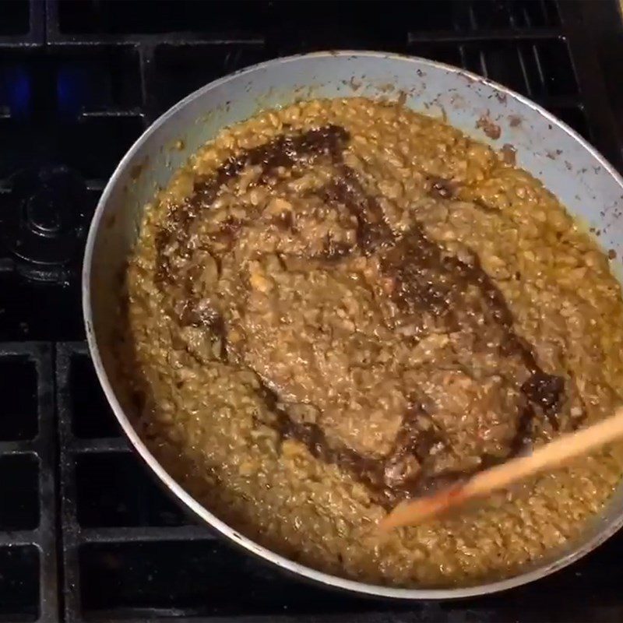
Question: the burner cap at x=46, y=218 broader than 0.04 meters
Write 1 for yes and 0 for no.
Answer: 1

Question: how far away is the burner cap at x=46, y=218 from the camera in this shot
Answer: About 35 inches

